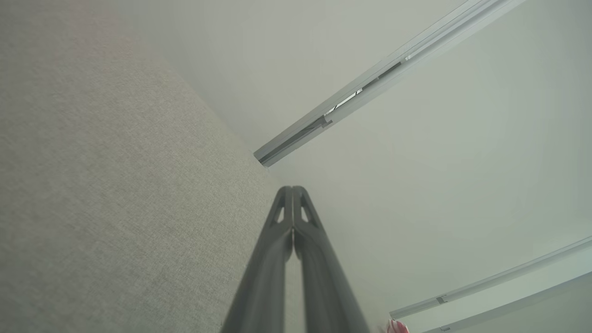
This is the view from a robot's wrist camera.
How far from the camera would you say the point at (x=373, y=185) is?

about 31.0 inches

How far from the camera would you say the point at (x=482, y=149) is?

about 28.3 inches

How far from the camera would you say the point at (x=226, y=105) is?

about 26.0 inches

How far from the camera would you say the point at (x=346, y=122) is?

about 27.2 inches

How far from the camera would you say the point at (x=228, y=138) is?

about 15.1 inches

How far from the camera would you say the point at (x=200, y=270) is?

about 7.4 inches

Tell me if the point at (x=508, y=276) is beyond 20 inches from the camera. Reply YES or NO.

YES

